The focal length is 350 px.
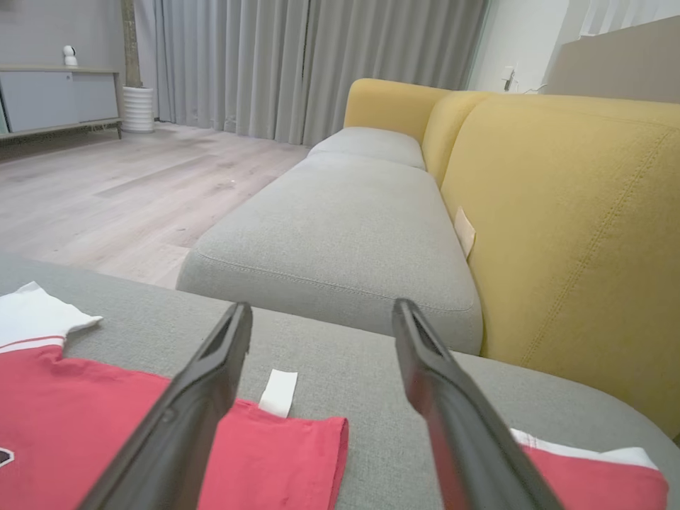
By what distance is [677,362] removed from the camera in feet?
1.55

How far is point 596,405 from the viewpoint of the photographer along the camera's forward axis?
0.39 meters

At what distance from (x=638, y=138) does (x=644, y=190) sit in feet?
0.23

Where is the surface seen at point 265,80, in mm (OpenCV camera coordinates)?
(-732, -1699, 3485)

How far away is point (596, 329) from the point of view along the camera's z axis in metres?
0.47

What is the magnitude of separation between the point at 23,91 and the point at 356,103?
209.5 cm

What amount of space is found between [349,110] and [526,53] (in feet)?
4.19

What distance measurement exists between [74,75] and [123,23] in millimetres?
917

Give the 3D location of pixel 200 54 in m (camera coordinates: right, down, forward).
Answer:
(-1.368, -1.964, 3.464)

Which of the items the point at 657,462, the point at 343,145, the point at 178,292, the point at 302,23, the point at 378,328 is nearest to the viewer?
the point at 657,462

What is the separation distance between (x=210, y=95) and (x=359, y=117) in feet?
5.93

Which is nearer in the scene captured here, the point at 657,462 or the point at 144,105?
the point at 657,462

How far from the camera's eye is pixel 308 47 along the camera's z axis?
3.33 metres

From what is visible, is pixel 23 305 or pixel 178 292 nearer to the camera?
pixel 23 305

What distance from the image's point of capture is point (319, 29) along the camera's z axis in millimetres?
3262

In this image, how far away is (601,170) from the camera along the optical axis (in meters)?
0.46

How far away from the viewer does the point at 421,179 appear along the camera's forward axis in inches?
51.70

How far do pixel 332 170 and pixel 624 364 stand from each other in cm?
91.3

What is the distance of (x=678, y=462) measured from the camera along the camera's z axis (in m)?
0.34

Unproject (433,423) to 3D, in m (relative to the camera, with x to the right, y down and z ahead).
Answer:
(0.021, 0.037, 0.075)

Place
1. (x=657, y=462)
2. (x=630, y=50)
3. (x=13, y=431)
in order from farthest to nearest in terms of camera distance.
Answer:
(x=630, y=50)
(x=657, y=462)
(x=13, y=431)

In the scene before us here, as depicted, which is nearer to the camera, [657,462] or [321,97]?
[657,462]

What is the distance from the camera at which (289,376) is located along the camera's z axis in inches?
12.60
